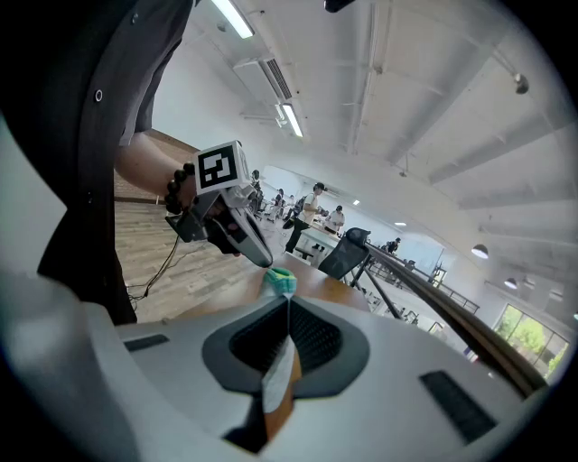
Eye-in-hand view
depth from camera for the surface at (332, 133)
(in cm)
Roughly 322.2 centimeters.
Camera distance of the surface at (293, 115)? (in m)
I'd estimate 2.328 meters.
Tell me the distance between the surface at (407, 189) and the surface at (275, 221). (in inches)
~179.3 inches
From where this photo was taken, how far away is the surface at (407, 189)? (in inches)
Its depth is about 124.6 inches.
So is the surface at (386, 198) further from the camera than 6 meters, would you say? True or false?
false
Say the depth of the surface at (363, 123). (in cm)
Roughly 239.3 centimeters.
